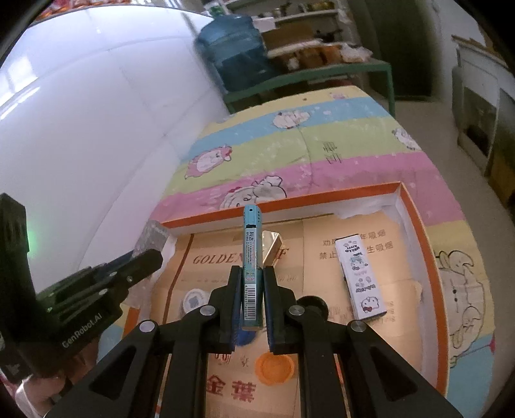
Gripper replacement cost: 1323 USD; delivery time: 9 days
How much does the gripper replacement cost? 1323 USD
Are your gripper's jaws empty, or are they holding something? Holding a slim box
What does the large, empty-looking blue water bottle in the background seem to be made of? It seems to be made of clear blue plastic.
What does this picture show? Your black gripper holds a slim teal box over a tray of small items, on a table with a colourful cartoon-print cloth.
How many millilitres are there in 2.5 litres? 2500 millilitres
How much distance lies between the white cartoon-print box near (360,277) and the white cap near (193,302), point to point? 6 inches
